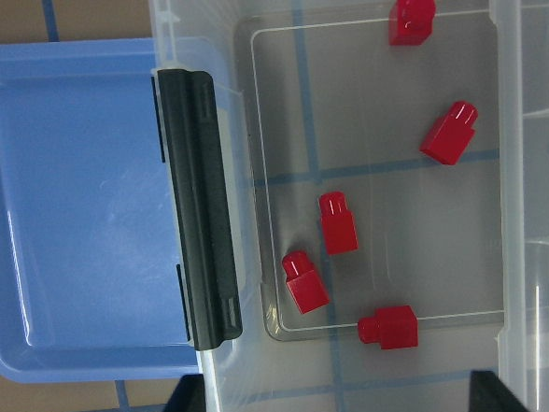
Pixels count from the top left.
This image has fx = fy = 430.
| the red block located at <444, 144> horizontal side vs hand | Right |
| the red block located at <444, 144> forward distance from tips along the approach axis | 25.1 cm |
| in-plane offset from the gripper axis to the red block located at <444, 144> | 11.7 cm right, 10.5 cm up |
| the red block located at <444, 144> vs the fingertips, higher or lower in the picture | Higher |
